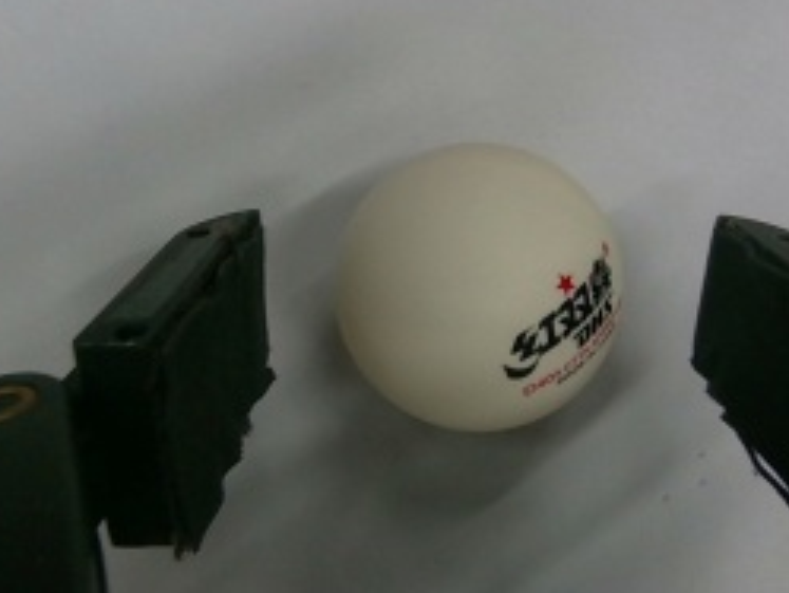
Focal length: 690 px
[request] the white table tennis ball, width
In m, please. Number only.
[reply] 0.035
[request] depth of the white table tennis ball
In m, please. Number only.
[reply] 0.079
